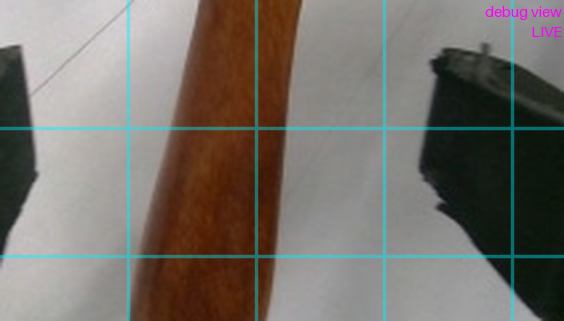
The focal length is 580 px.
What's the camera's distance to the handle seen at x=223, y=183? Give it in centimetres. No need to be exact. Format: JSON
{"estimate_cm": 10}
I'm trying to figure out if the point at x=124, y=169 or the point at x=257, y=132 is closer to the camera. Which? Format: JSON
{"estimate": "point at x=257, y=132"}
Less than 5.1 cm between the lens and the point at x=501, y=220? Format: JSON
{"estimate": false}
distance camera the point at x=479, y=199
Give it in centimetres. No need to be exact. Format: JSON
{"estimate_cm": 10}
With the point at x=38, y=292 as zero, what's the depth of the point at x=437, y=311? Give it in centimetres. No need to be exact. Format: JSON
{"estimate_cm": 5}
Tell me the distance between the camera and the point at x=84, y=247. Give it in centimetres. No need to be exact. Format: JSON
{"estimate_cm": 18}
